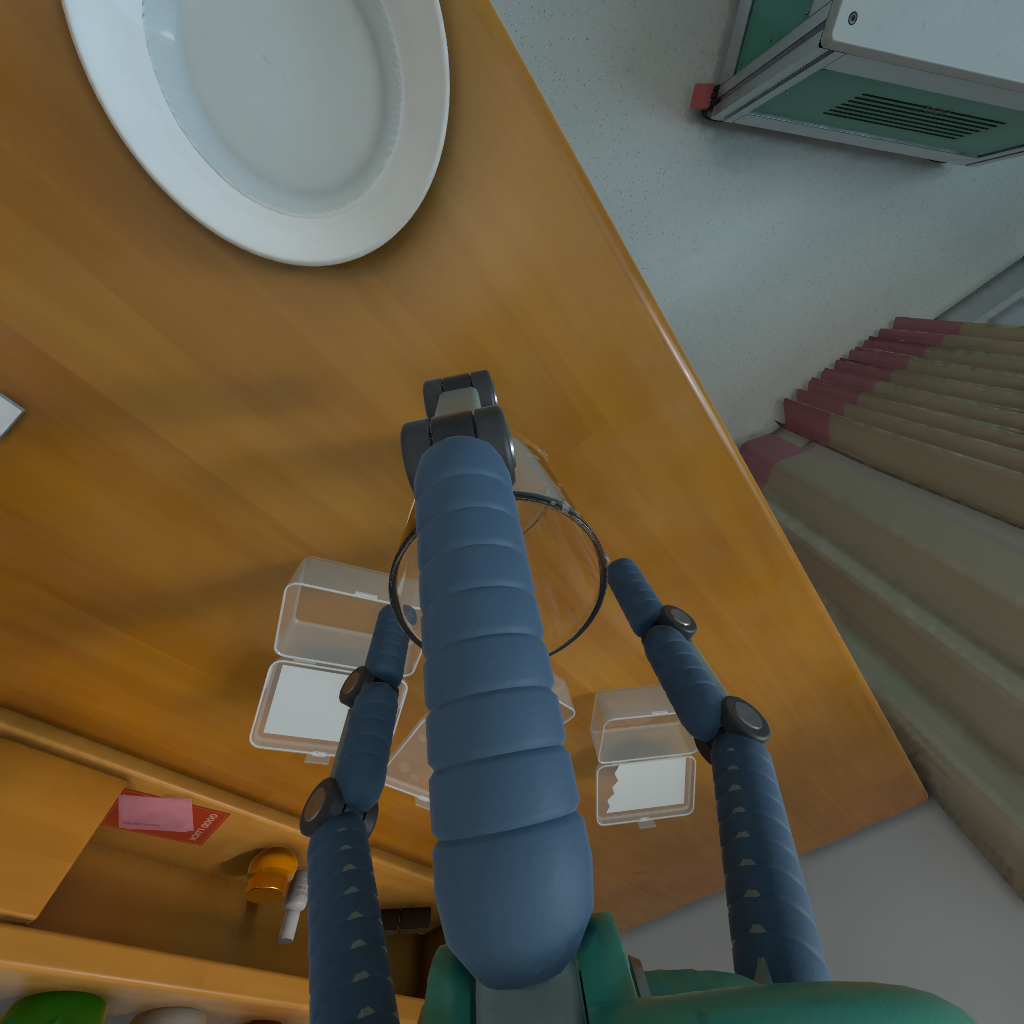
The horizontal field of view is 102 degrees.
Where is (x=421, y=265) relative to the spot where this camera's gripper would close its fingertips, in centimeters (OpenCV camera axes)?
(-3.3, -11.9, 0.1)

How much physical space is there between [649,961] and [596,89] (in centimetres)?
136.9

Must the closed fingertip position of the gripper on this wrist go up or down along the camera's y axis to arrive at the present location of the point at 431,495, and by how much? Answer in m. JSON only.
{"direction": "up", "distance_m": 0.016}

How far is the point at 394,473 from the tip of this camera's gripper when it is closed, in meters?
0.080

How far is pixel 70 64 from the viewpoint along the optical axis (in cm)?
13.8

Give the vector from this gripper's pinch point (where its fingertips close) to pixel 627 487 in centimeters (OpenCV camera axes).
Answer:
(7.3, -2.8, 6.4)

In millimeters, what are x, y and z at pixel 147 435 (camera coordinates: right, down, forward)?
(-175, -37, 197)

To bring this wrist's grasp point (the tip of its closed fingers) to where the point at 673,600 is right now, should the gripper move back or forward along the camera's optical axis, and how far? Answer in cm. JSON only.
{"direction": "forward", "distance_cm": 11.2}

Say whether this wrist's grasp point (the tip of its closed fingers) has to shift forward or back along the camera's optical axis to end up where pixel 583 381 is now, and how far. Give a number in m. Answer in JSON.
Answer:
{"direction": "forward", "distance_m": 0.032}

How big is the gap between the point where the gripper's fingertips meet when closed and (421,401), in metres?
0.083

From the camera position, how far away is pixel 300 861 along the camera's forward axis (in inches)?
14.84

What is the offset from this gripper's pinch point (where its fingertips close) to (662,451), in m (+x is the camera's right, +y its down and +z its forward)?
(0.091, -0.048, 0.055)

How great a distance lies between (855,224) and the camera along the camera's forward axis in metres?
0.860

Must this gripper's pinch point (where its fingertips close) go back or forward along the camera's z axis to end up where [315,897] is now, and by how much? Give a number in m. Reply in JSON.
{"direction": "back", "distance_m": 0.077}

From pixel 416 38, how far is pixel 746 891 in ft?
0.808

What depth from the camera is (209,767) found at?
0.318 metres

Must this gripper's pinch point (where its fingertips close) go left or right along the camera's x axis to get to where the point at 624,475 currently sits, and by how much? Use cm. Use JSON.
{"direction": "right", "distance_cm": 7.1}

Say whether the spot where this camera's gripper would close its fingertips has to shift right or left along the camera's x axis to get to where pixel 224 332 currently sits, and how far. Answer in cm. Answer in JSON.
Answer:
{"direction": "left", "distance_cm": 12.0}

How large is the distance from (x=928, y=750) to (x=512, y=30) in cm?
118.2

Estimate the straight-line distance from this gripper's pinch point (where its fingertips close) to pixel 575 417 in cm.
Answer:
8.5
